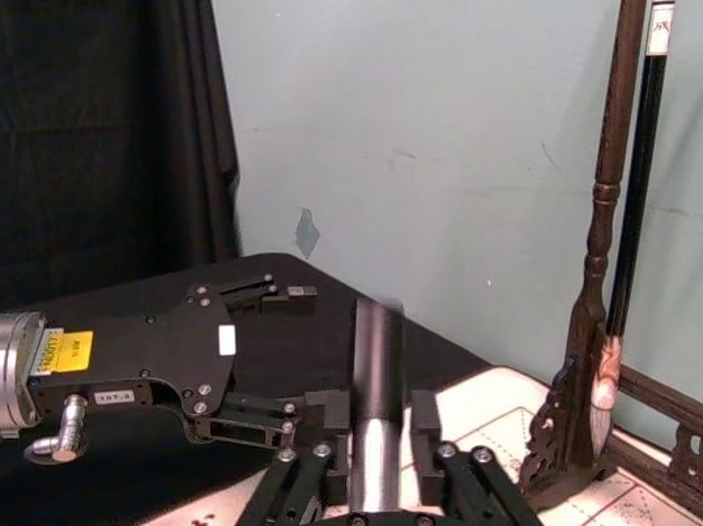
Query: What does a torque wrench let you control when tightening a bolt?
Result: How much turning force is applied
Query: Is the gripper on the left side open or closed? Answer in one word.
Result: Open
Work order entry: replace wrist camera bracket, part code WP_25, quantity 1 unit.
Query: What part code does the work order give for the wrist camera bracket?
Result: The part code given is WP_25.
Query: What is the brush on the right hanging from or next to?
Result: A dark carved wooden stand
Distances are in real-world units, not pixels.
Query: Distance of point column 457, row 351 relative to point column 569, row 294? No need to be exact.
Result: approximately 13 cm
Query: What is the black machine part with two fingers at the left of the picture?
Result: A robot gripper
